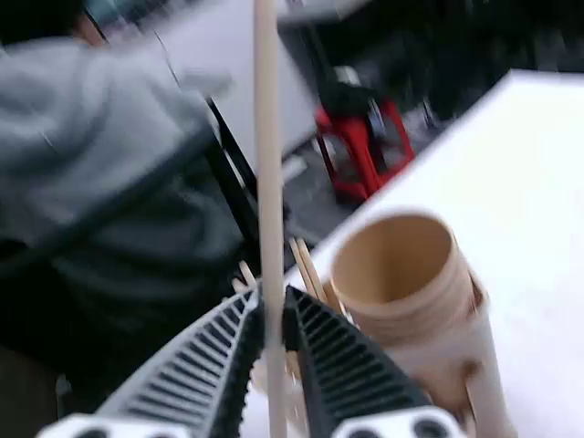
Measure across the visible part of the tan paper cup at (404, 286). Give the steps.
Actual span ≈ 7.2 cm
Endpoints: (374, 222), (427, 334)
Span in the image = √((427 − 374)² + (334 − 222)²) = 124 px
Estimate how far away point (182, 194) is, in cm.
68.8
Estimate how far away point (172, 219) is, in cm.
69.9
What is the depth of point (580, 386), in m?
0.299
